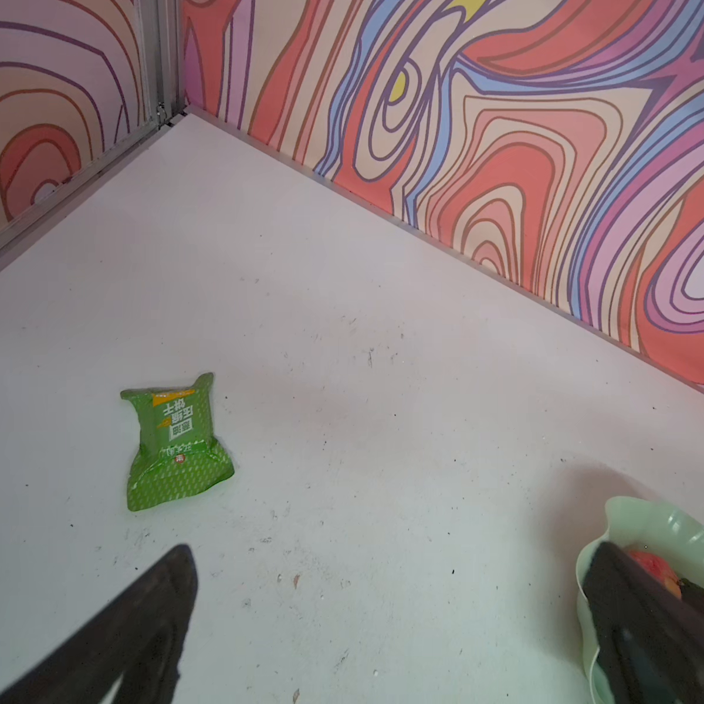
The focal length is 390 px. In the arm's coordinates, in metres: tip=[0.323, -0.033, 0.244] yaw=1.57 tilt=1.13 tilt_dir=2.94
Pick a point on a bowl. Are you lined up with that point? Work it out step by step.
Bowl: at (676, 524)
Spot straight below the gripper: (248, 625)
Offset right in the picture ~ 0.380 m
Offset up in the picture ~ 0.077 m
Picture right, in the arm's axes = (cos(yaw), sin(yaw)) = (cos(1.57), sin(1.57)) = (0.001, 1.000)
Picture up, in the arm's axes = (-sin(yaw), cos(yaw)) = (-1.000, 0.001)
Move = offset right * picture right + offset up * picture up = 0.380 * (0.001, 1.000) + 0.077 * (-1.000, 0.001) = (-0.077, 0.380) m
New position = tip + move = (0.323, -0.033) + (-0.077, 0.380) = (0.246, 0.347) m
Distance to move = sqrt((-0.077)**2 + 0.380**2) = 0.388 m
Lined up (within 0.02 m)? 0.388 >= 0.02, so no
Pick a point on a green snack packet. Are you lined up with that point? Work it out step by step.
Green snack packet: at (173, 439)
Spot straight below the gripper: (248, 625)
Offset right in the picture ~ -0.076 m
Offset up in the picture ~ 0.104 m
Picture right, in the arm's axes = (cos(yaw), sin(yaw)) = (cos(1.57), sin(1.57)) = (0.001, 1.000)
Picture up, in the arm's axes = (-sin(yaw), cos(yaw)) = (-1.000, 0.001)
Move = offset right * picture right + offset up * picture up = -0.076 * (0.001, 1.000) + 0.104 * (-1.000, 0.001) = (-0.104, -0.076) m
New position = tip + move = (0.323, -0.033) + (-0.104, -0.076) = (0.219, -0.109) m
Distance to move = sqrt((-0.104)**2 + (-0.076)**2) = 0.129 m
Lined up (within 0.02 m)? 0.129 >= 0.02, so no
